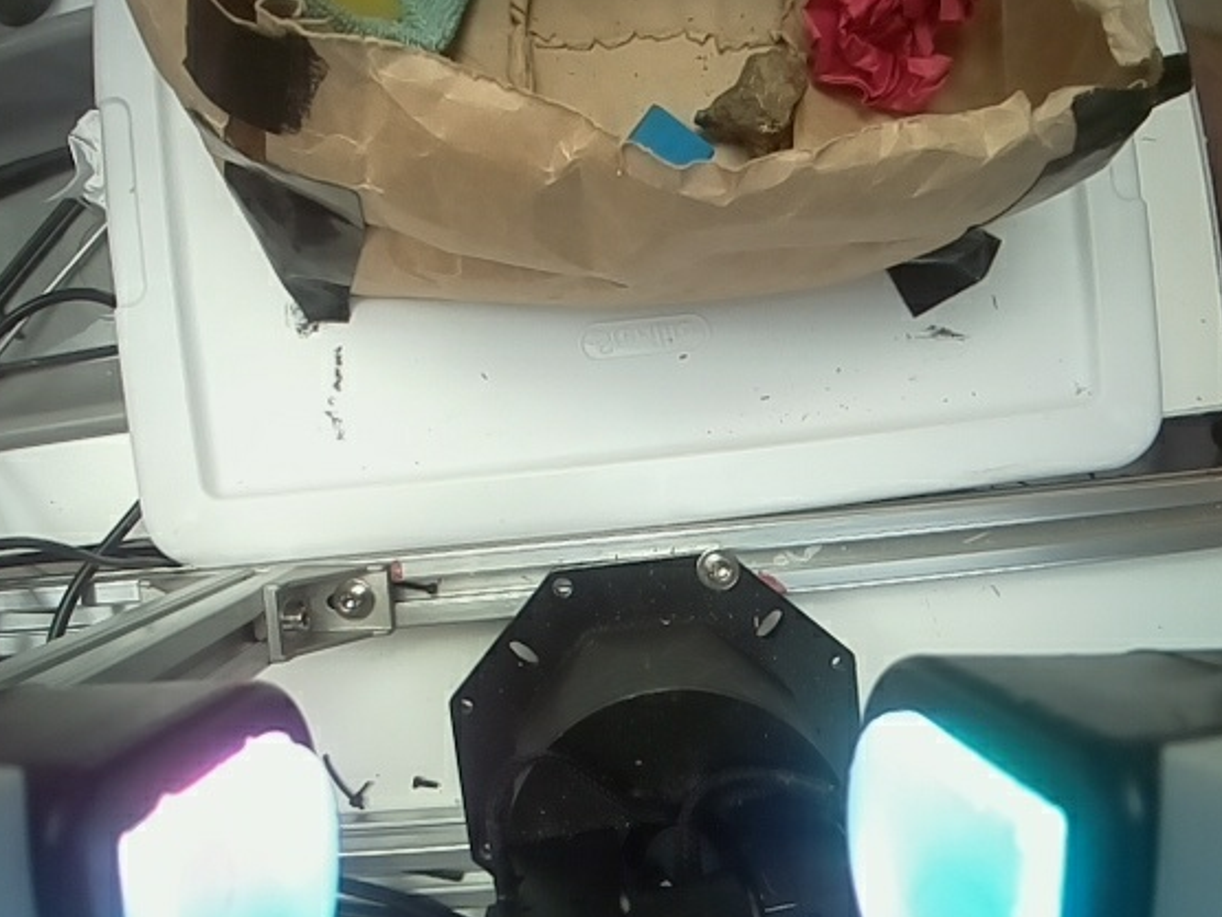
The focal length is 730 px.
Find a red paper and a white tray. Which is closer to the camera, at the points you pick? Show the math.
Red paper: pixel (891, 23), depth: about 25.2 cm
White tray: pixel (669, 407), depth: about 29.1 cm
Comparison: 25.2 < 29.1
Answer: red paper
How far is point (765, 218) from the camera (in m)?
0.186
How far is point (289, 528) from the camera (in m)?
0.291
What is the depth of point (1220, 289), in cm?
29.0
